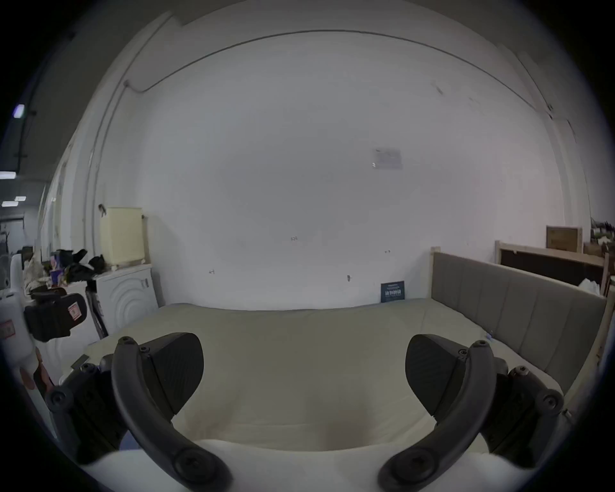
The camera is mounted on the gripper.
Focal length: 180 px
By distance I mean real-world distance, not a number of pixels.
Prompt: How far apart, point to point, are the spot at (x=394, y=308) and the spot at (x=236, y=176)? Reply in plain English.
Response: It comes to 138 centimetres.

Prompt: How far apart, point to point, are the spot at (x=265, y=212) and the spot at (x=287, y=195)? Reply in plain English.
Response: It comes to 18 centimetres.

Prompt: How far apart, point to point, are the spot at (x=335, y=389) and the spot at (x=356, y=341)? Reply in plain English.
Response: It comes to 30 centimetres.

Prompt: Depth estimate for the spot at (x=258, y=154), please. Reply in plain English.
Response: 115 centimetres or so.

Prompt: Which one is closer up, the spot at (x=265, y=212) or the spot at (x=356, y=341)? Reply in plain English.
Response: The nearer one is the spot at (x=356, y=341).

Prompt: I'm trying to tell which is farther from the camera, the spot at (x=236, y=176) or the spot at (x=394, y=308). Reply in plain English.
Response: The spot at (x=236, y=176) sits farther back.

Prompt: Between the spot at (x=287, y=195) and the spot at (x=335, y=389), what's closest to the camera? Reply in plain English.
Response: It's the spot at (x=335, y=389).

